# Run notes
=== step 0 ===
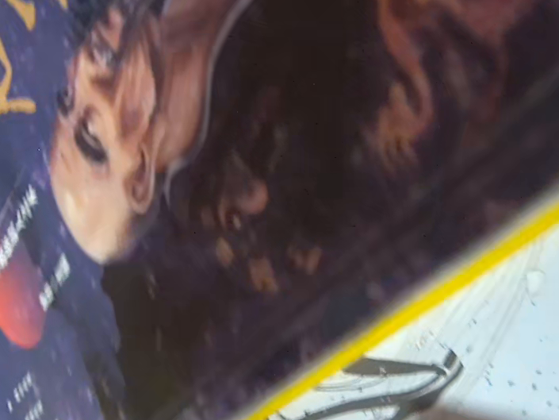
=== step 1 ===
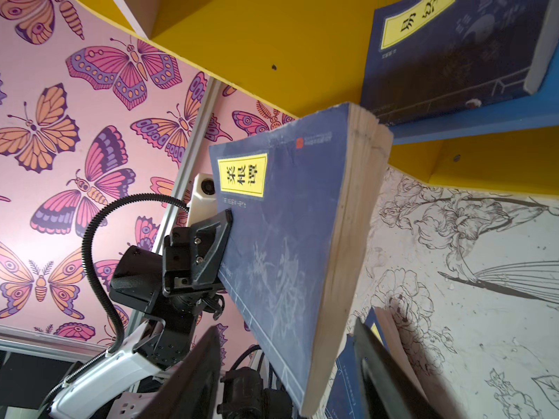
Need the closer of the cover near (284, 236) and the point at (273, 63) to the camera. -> cover near (284, 236)
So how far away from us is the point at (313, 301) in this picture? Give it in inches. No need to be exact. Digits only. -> 4
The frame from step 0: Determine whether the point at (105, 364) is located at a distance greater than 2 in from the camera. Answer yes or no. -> yes
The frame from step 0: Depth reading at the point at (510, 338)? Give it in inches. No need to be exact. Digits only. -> 11
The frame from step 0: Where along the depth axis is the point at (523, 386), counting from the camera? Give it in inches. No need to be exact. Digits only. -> 10
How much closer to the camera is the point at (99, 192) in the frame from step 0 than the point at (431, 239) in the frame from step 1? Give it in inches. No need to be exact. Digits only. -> 8
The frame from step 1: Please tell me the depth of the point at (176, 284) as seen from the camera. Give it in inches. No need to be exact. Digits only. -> 10
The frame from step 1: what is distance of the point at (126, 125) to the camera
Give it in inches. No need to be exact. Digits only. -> 24
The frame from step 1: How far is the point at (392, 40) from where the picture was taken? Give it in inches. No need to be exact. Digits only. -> 10
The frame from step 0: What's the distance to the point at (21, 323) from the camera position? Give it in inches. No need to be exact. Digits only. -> 6
